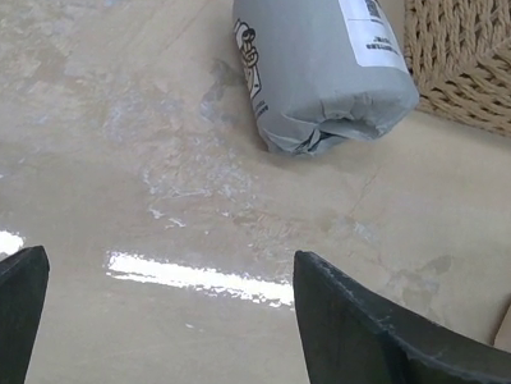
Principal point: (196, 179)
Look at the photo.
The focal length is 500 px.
<question>If the gripper's fingertips are the origin and the axes are the camera's (x right, y down, z forward), what are the grey paper towel roll's coordinates in millimeters?</question>
<answer>[95, -92, 177]</answer>
